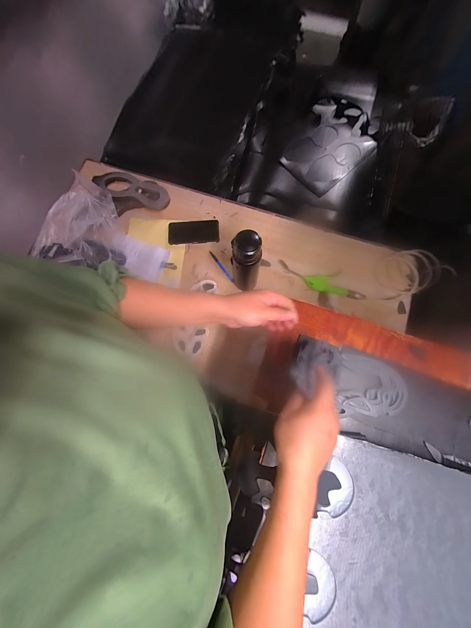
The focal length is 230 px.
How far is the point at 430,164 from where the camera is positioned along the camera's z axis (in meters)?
1.134

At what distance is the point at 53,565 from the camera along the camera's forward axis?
4.90 inches

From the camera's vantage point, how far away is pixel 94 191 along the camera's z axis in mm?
745

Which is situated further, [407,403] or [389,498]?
[407,403]

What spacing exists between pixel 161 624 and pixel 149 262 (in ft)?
2.501

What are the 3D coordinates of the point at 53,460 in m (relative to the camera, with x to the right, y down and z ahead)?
(-0.121, 0.098, 0.152)

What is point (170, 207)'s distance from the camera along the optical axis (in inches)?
31.57

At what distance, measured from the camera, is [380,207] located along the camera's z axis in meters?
0.957

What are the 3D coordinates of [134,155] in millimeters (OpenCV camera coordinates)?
(-467, -731, 1107)

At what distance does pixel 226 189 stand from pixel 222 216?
0.303m

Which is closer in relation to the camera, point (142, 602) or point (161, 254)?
point (142, 602)

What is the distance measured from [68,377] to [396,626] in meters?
0.501

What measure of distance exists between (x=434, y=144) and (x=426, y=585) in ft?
5.054

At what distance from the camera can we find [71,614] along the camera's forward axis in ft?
0.396

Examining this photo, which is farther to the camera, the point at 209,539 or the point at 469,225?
the point at 469,225

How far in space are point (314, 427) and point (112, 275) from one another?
0.344 meters

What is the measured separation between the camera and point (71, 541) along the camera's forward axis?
0.135m

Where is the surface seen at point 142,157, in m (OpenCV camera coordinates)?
(-0.428, -0.723, 1.103)

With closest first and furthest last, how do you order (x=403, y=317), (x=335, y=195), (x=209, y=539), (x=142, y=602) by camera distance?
(x=142, y=602)
(x=209, y=539)
(x=403, y=317)
(x=335, y=195)

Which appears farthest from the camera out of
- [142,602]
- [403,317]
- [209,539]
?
[403,317]

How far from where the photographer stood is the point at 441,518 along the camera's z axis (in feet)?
1.034

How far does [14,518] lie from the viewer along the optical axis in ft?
0.413
